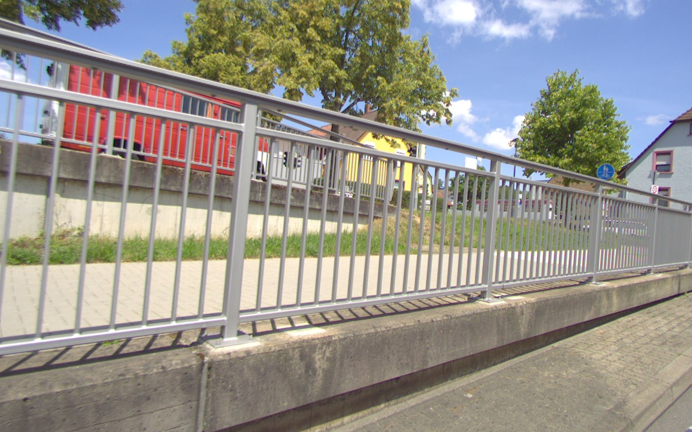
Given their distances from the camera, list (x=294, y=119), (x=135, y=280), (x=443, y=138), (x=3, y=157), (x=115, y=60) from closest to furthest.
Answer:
(x=115, y=60) → (x=443, y=138) → (x=135, y=280) → (x=3, y=157) → (x=294, y=119)

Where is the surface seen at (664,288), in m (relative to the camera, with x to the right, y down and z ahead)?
(5.03, 1.10, 6.61)

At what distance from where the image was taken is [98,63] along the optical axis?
5.99 ft

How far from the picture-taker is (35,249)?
4.88 m

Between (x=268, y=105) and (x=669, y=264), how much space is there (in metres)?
7.94

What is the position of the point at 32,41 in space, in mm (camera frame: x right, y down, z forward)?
(-1217, -654, 1703)

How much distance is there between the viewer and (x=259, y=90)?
7.47 feet

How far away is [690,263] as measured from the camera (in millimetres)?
8385

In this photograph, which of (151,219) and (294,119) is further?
(294,119)

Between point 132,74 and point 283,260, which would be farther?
point 283,260

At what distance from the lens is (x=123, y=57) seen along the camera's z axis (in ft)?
6.15

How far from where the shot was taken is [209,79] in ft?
6.95

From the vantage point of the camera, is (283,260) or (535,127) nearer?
(283,260)

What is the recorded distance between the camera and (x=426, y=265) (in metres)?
6.51

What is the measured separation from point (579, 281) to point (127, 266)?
541cm

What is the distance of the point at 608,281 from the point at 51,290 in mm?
6025

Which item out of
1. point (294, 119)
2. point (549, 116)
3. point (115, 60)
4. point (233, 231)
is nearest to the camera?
point (115, 60)

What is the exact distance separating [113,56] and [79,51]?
120 mm

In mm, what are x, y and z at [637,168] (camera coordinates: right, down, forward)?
(23999, -3738, 34491)

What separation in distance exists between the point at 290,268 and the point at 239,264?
678mm

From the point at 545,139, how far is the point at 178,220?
20415mm

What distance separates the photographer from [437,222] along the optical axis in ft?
10.9

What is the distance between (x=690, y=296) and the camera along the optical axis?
7.37 metres
